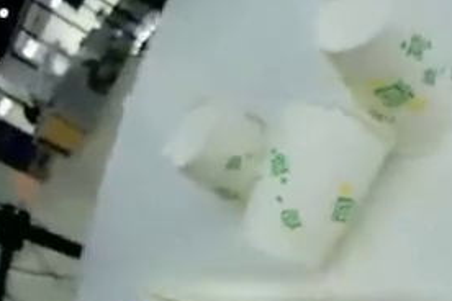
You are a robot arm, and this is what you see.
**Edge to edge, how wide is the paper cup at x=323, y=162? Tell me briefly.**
5.3 cm wide.

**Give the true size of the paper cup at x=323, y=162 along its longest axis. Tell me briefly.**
Roughly 8.0 cm at its longest.

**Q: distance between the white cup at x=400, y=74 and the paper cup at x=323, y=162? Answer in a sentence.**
My estimate is 5.6 cm.

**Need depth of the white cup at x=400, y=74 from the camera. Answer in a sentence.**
It's about 14.1 cm away.

